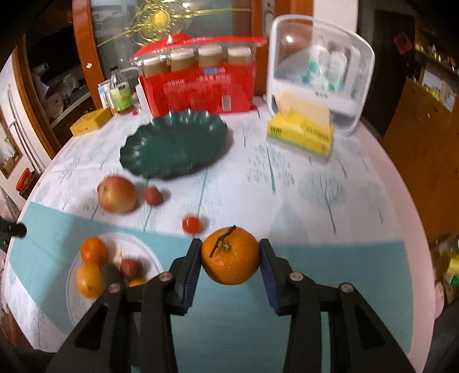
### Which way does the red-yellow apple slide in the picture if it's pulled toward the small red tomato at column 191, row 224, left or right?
right

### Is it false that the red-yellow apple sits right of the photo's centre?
yes

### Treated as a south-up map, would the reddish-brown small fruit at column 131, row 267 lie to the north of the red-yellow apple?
yes

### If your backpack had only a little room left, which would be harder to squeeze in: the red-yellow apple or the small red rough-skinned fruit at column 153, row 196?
the red-yellow apple

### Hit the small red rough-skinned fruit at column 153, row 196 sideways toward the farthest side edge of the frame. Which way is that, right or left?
right

